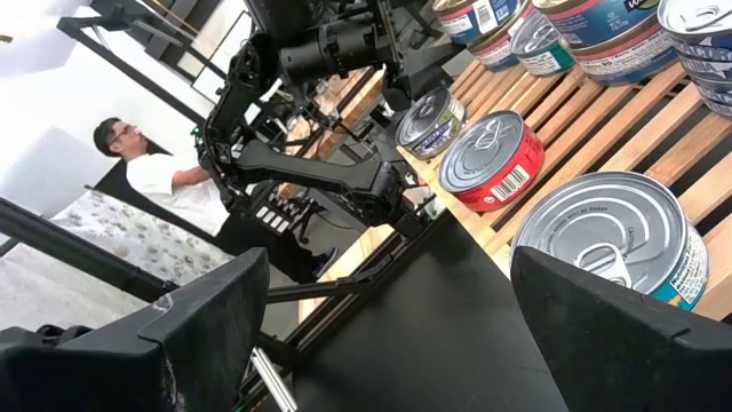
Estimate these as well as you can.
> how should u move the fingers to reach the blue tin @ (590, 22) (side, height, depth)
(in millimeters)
right 139 millimeters, up 83 millimeters and forward 175 millimeters
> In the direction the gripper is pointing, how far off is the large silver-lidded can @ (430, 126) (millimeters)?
326 millimeters
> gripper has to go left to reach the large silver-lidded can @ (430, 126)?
no
